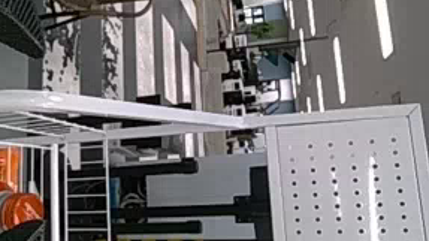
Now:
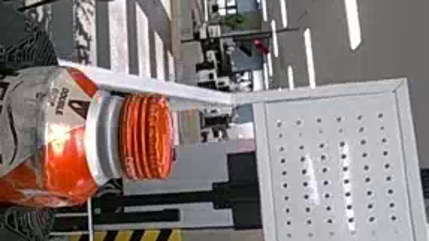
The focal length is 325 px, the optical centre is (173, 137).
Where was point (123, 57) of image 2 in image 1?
[149, 69]
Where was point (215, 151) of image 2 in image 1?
[240, 163]
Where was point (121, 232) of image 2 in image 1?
out of view
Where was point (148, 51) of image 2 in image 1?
[174, 62]
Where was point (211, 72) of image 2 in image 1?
[237, 81]
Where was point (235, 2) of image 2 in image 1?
[262, 11]
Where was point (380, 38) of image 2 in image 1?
[414, 46]
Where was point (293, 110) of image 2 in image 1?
[305, 133]
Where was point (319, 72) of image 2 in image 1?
[348, 82]
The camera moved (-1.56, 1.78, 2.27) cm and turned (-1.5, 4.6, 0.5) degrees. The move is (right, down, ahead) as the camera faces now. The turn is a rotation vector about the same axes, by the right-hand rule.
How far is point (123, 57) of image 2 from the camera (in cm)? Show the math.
Same point in image 1: (149, 69)
Lens distortion: small
With the camera's turn undone = (149, 69) rotated by (1.5, -4.6, -0.5) degrees = (122, 60)
Shift in y = 60 - 57 = 3 px, too small to triangulate
Estimated depth: about 368.3 cm
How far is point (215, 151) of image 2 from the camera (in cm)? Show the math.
Same point in image 1: (240, 163)
Lens distortion: small
With the camera's turn undone = (240, 163) rotated by (1.5, -4.6, -0.5) degrees = (213, 154)
Shift in y = 154 - 151 = 3 px, too small to triangulate
Estimated depth: about 212.9 cm
